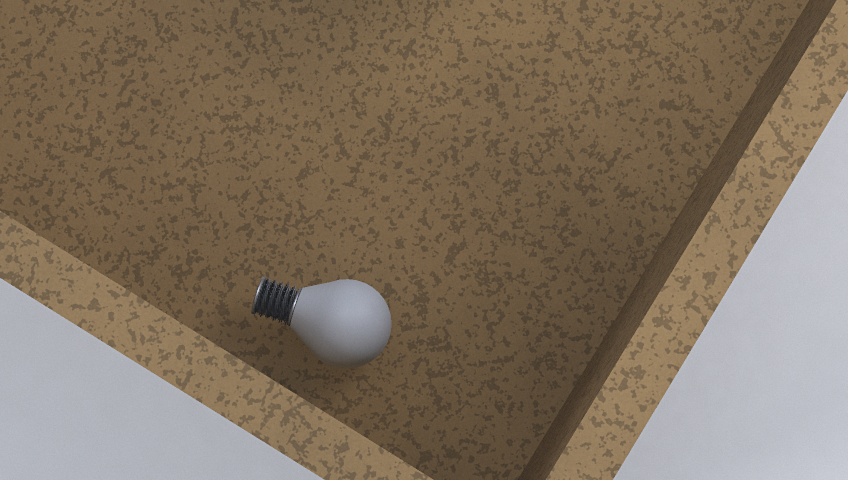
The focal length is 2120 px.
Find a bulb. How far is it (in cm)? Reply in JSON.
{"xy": [330, 318], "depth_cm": 59.4}
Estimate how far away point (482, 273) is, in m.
0.620
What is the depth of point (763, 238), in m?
0.625
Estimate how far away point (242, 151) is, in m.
0.624
